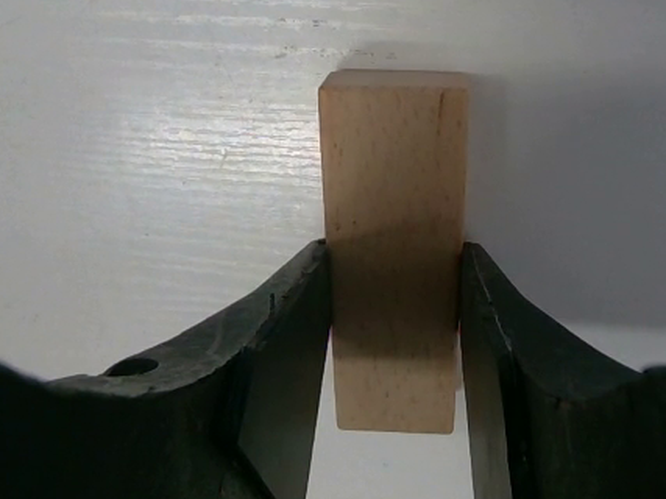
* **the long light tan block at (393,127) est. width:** 2.8 centimeters
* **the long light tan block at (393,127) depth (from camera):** 12.5 centimeters
